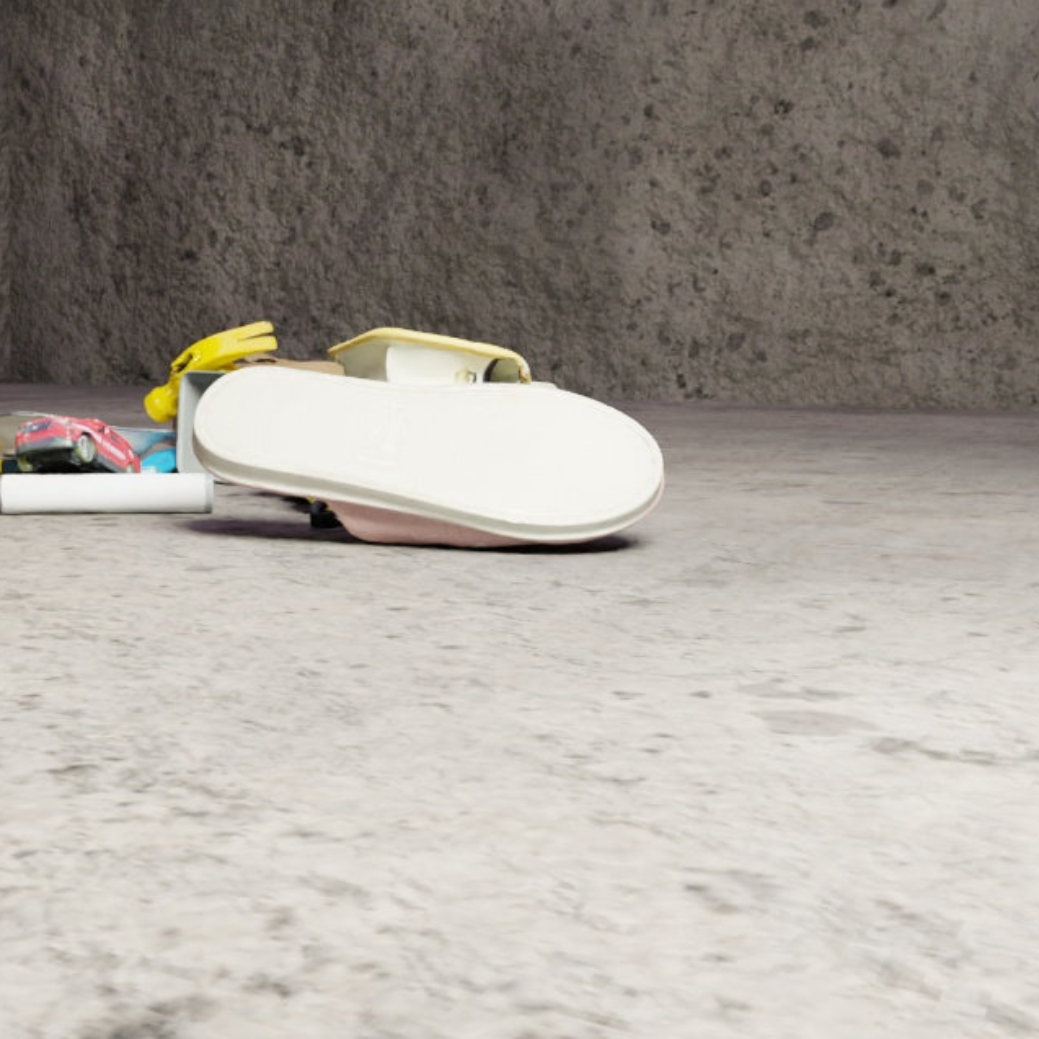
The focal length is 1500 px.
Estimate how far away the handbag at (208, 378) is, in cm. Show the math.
Edges: (173, 421), (338, 363)
Actual size: about 19.0 cm
Size in pixels = sqrt((338 - 173)^2 + (421 - 363)^2) = 175 px
Depth = focal length * actual size / size in pixels = 1500 * 19.0 / 175 = 162.9 cm
